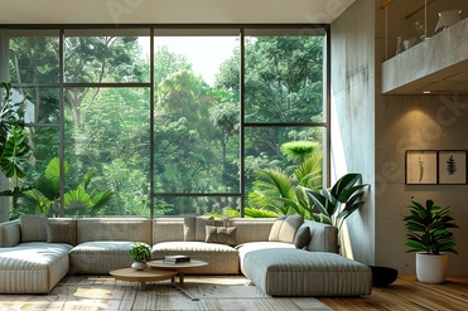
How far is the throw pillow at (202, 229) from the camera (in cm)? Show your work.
Edges: (203, 215), (203, 241)
Actual size ≈ 33.9 cm
Size in the image = 241 − 215 = 26 px
Focal length ≈ 710 px
Distance = focal length × actual size ÷ size in the image = 710 × 33.9 ÷ 26 = 925.7 cm
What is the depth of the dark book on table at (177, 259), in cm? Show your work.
Edges: (164, 259), (190, 259)
Actual size ≈ 28.8 cm
Size in the image = 190 − 164 = 26 px
Distance = focal length × actual size ÷ size in the image = 710 × 28.8 ÷ 26 = 786.5 cm
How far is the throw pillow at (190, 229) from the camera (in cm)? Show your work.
Edges: (189, 215), (189, 241)
Actual size ≈ 34.5 cm
Size in the image = 241 − 215 = 26 px
Distance = focal length × actual size ÷ size in the image = 710 × 34.5 ÷ 26 = 942.1 cm
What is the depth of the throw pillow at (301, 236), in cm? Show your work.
Edges: (305, 226), (300, 249)
Actual size ≈ 27.1 cm
Size in the image = √((305 − 300)² + (249 − 226)²) = 24 px
Distance = focal length × actual size ÷ size in the image = 710 × 27.1 ÷ 24 = 801.7 cm
